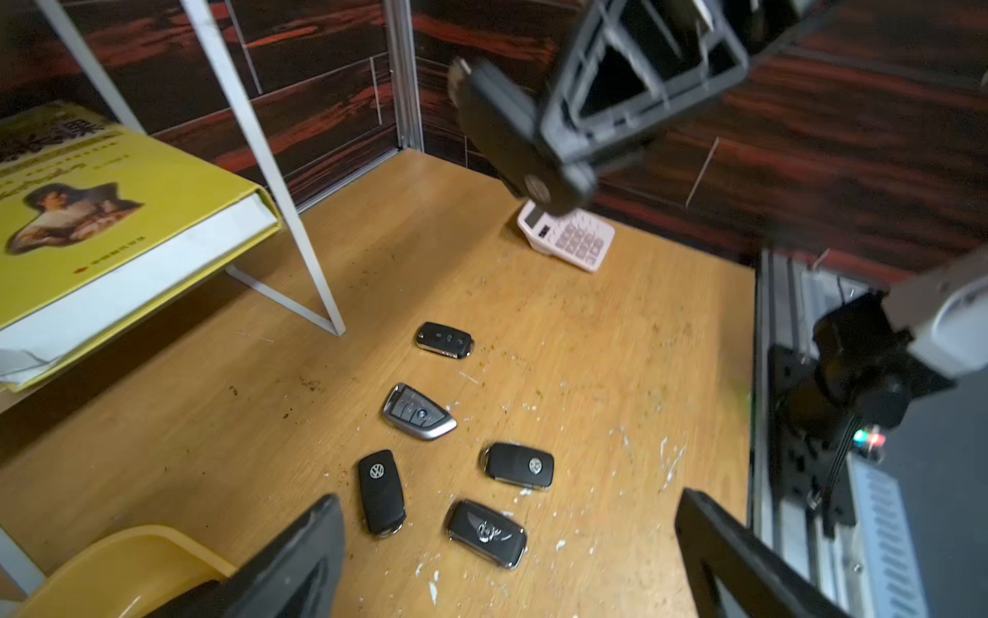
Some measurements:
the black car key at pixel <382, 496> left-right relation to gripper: left
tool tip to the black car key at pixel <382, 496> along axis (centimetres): 14.0
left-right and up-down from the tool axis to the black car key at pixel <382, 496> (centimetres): left 10.9, then down 18.3
